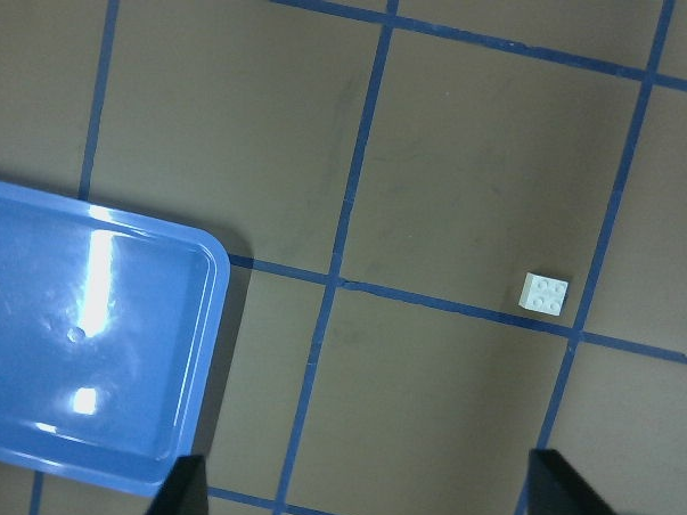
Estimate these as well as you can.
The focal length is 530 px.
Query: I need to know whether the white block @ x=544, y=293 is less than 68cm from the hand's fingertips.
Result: Yes.
